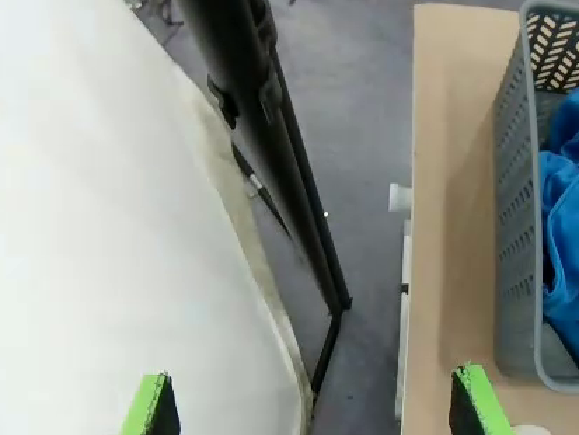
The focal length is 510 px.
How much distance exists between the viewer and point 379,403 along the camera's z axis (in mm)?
1216

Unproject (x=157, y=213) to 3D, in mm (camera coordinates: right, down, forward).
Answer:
(-215, -7, 811)

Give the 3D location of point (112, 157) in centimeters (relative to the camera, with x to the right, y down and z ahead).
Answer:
(-26.7, -9.0, 73.5)

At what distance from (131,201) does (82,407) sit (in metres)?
0.382

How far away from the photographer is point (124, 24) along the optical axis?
115.1 centimetres

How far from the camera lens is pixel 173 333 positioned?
65.3 cm

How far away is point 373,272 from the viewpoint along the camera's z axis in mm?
1325

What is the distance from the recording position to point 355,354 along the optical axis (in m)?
1.265

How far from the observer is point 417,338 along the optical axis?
414 mm

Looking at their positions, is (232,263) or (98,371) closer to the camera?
(98,371)

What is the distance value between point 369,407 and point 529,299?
3.291ft

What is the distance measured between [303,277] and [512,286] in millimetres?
1006

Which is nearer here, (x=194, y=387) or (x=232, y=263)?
(x=194, y=387)

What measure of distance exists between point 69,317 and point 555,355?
0.445 m

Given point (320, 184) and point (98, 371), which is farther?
point (320, 184)

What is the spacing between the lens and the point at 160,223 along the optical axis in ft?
2.656

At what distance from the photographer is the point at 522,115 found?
13.77 inches
